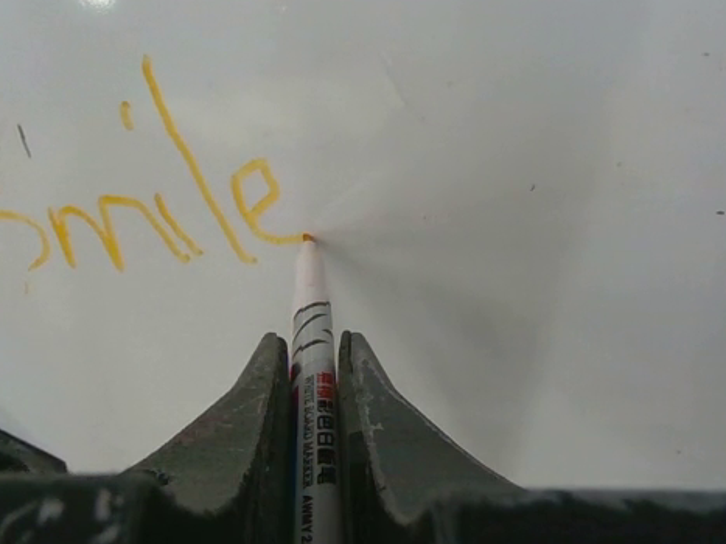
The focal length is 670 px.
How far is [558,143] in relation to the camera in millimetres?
166

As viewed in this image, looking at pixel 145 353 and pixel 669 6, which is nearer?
pixel 669 6

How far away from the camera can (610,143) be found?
6.43 inches

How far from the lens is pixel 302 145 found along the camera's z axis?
185 millimetres

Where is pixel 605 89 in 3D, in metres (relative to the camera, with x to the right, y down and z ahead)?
(0.056, -0.043, 0.157)

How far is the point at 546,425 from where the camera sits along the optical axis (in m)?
0.216

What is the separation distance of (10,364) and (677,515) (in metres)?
0.290

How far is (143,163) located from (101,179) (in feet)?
0.060

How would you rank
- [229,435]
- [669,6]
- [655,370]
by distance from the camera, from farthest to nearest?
[655,370], [669,6], [229,435]

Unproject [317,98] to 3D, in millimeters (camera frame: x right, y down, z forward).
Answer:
(-12, -46, 176)

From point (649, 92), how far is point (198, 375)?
175 millimetres

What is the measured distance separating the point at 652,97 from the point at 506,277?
0.061 meters

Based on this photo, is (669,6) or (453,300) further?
(453,300)

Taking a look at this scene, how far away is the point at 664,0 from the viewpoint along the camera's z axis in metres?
0.144

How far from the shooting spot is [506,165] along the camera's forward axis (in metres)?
0.173

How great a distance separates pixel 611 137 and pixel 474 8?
4.5 cm

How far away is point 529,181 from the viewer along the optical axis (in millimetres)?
174

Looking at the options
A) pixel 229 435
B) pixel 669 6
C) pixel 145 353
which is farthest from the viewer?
pixel 145 353

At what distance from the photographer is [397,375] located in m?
0.221

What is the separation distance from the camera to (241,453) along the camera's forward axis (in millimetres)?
81

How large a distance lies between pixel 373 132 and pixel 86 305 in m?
0.132

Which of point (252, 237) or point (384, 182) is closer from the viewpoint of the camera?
point (384, 182)

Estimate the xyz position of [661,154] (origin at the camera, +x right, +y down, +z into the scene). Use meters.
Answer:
(0.071, -0.028, 0.161)
